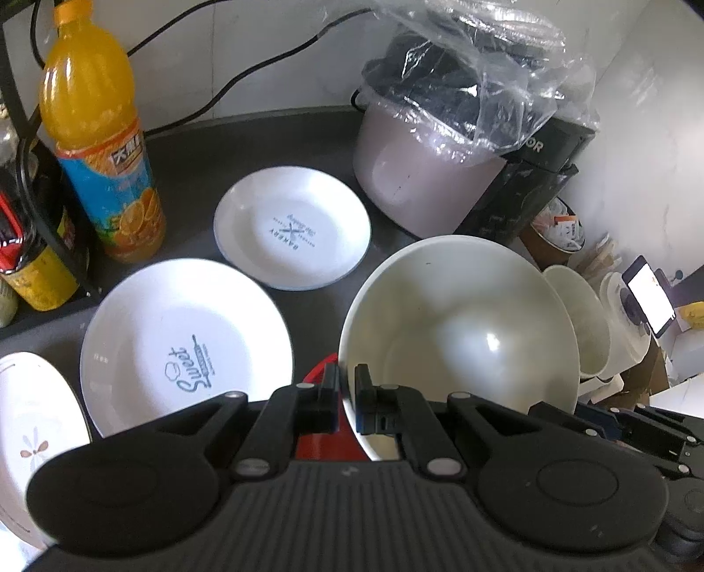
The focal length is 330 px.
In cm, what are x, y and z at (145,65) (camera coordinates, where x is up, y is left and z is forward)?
(27.5, 24.5, 26.3)

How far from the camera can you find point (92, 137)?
0.17m

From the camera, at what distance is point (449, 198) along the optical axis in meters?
0.33

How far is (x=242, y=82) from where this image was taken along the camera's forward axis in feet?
1.18

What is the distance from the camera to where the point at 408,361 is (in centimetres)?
21.4

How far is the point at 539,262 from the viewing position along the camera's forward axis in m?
0.78

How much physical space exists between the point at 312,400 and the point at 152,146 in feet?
1.46

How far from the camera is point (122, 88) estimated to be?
16.6 cm

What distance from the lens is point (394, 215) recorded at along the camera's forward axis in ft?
1.28

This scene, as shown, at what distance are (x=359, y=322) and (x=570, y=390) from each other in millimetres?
138

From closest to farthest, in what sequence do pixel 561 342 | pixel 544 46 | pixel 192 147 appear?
1. pixel 561 342
2. pixel 544 46
3. pixel 192 147

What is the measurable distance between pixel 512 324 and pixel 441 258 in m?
0.07

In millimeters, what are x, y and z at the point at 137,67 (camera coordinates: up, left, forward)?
(272, 255, 258)

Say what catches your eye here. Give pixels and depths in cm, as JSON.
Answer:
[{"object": "big bowl", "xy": [457, 335], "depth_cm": 21.8}]

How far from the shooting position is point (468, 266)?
19.7cm

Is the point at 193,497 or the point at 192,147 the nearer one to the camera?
the point at 193,497

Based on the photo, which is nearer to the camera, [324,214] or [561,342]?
[561,342]

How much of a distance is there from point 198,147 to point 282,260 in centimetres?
22.7
